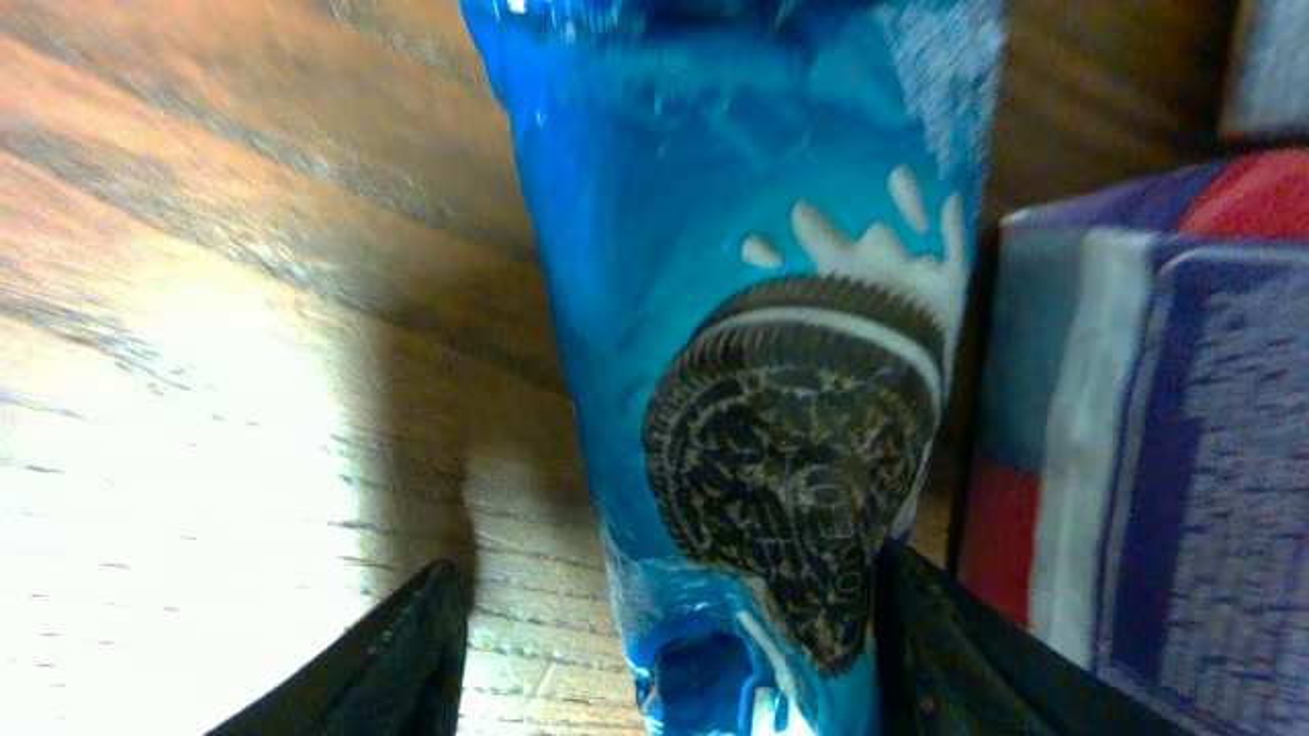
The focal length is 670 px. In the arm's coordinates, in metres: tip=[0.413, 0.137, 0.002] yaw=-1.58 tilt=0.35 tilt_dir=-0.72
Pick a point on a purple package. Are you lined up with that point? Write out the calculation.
Purple package: at (1138, 522)
Going straight down, the gripper lands at: (647, 608)
Gap right in the picture ≈ 0.054 m
Gap up in the picture ≈ 0.019 m
Picture right, in the arm's axes = (cos(yaw), sin(yaw)) = (cos(-1.58), sin(-1.58)) = (-0.009, -1.000)
Picture up, in the arm's axes = (-sin(yaw), cos(yaw)) = (1.000, -0.009)
Move = gap right × picture right + gap up × picture up = 0.054 × (-0.009, -1.000) + 0.019 × (1.000, -0.009) = (0.019, -0.054) m
Target = tip + move = (0.413, 0.137) + (0.019, -0.054) = (0.432, 0.083) m
Length of the move = √(0.019² + (-0.054)²) = 0.057 m
Lined up (within 0.02 m)? 0.057 ≥ 0.02, so no
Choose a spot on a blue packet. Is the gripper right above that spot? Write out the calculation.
Blue packet: at (751, 131)
Going straight down, the gripper lands at: (647, 608)
Gap right in the picture ≈ 0.005 m
Gap up in the picture ≈ 0.062 m
Picture right, in the arm's axes = (cos(yaw), sin(yaw)) = (cos(-1.58), sin(-1.58)) = (-0.009, -1.000)
Picture up, in the arm's axes = (-sin(yaw), cos(yaw)) = (1.000, -0.009)
Move = gap right × picture right + gap up × picture up = 0.005 × (-0.009, -1.000) + 0.062 × (1.000, -0.009) = (0.062, -0.006) m
Target = tip + move = (0.413, 0.137) + (0.062, -0.006) = (0.475, 0.131) m
Length of the move = √(0.062² + (-0.006)²) = 0.062 m
Lined up (within 0.02 m)? 0.062 ≥ 0.02, so no
